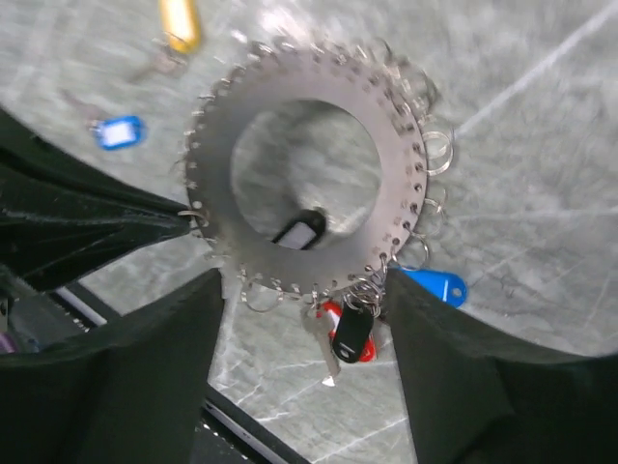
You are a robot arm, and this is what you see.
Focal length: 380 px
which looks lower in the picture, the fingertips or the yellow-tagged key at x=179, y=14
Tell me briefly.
The fingertips are lower in the picture.
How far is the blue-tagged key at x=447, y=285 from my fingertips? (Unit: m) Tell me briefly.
0.111 metres, roughly.
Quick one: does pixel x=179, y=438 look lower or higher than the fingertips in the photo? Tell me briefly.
In the photo, pixel x=179, y=438 appears lower than the fingertips.
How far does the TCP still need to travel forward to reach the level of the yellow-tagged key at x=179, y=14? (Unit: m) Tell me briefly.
That'd be 0.196 metres.
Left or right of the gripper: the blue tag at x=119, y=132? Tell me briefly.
It's left for the blue tag at x=119, y=132.
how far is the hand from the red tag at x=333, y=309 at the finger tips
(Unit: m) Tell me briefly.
The red tag at x=333, y=309 is 0.111 metres away.
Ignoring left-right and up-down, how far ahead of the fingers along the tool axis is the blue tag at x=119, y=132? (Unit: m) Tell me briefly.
I'd say 0.166 metres.
